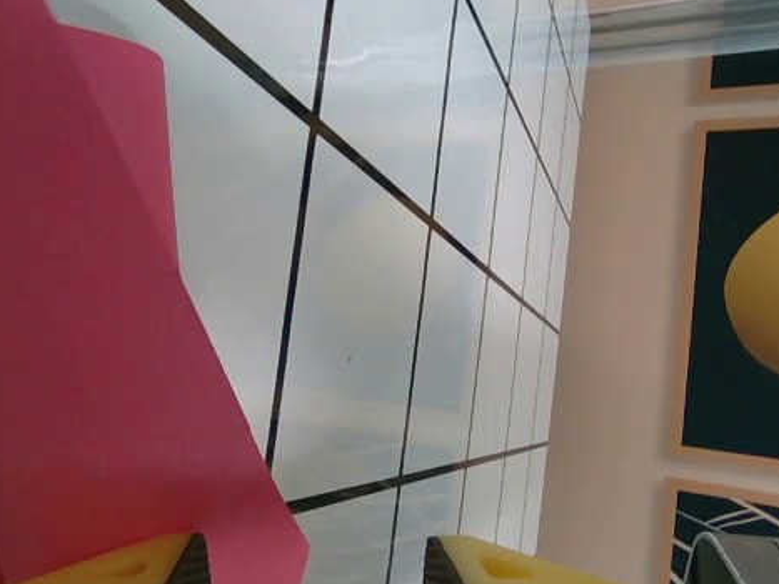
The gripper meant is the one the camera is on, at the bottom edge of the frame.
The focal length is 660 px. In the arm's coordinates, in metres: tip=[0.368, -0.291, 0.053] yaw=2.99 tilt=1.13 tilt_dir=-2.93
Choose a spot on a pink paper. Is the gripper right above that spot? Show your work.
Pink paper: pixel (100, 427)
Spot straight below the gripper: (160, 525)
Gap right in the image ≈ -0.009 m
Gap up in the image ≈ 0.019 m
Image right, in the arm's axes = (cos(yaw), sin(yaw)) = (cos(2.99), sin(2.99)) = (-0.989, 0.151)
Image up, in the arm's axes = (-sin(yaw), cos(yaw)) = (-0.151, -0.989)
Move = gap right × image right + gap up × image up = -0.009 × (-0.989, 0.151) + 0.019 × (-0.151, -0.989) = (0.006, -0.020) m
Goal = tip + move = (0.368, -0.291) + (0.006, -0.020) = (0.374, -0.311) m
Distance to move = √(0.006² + (-0.020)²) = 0.021 m
Lined up (within 0.02 m)? 0.021 ≥ 0.02, so no
